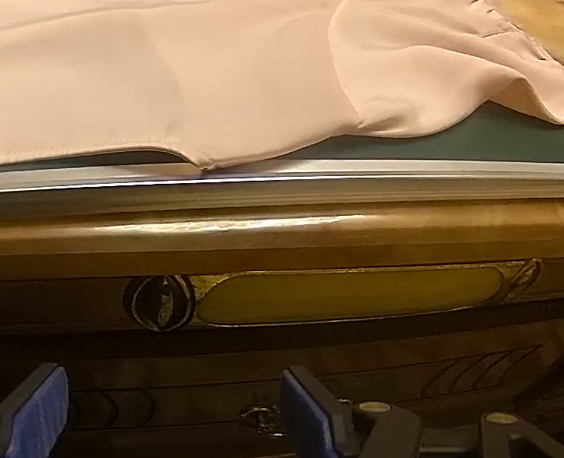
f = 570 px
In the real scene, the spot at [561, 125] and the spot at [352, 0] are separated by 0.165 m, point to point.
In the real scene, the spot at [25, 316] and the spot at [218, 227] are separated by 0.121 m, point to point.
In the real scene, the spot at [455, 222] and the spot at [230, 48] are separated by 0.155 m, point to point.
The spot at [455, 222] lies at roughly 0.299 m from the camera.
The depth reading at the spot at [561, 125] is 0.352 m.
